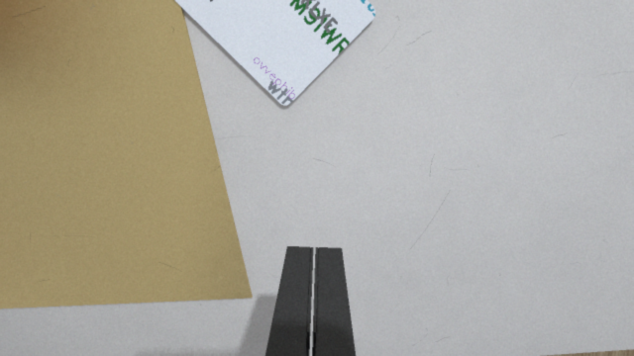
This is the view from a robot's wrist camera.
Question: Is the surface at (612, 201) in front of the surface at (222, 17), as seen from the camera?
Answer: No.

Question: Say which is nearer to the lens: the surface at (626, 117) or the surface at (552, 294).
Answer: surface at (626, 117)

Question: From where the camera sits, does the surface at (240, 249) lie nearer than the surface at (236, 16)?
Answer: No.

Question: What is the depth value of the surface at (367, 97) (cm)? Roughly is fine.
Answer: 16

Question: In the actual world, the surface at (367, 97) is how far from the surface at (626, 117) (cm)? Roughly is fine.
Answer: 11

